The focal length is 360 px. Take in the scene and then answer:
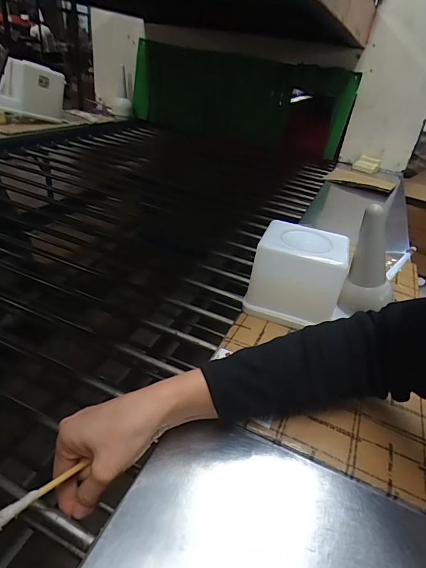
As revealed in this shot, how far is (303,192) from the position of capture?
1.17 metres

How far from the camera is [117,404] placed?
290 mm

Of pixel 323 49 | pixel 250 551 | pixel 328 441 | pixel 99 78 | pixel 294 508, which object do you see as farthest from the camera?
pixel 99 78

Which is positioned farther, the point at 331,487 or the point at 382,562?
the point at 331,487

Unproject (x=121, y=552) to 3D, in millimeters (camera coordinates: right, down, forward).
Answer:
(-63, 183, 246)

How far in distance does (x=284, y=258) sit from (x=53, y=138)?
3.822ft

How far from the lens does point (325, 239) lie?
466 millimetres

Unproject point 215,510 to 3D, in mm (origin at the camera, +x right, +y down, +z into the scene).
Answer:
(2, 175, 277)

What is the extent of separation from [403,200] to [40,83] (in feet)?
4.53

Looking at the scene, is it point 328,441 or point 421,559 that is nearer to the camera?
point 421,559

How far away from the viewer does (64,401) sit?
1175mm

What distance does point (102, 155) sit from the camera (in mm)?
1287

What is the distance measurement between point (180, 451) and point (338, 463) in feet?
0.46

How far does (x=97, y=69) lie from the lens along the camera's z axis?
1715 millimetres

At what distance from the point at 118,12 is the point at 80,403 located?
151.7cm

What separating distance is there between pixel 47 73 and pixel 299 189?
0.94 m

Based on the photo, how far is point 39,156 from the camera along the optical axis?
46.88 inches

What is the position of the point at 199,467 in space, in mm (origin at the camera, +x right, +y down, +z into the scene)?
(-11, 154, 302)

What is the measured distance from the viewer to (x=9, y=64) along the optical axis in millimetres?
1239

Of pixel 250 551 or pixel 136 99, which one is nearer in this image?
pixel 250 551

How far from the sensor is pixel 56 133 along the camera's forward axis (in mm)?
1291

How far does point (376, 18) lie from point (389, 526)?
4.566ft

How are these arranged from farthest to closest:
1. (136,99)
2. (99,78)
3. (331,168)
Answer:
(136,99) > (99,78) > (331,168)
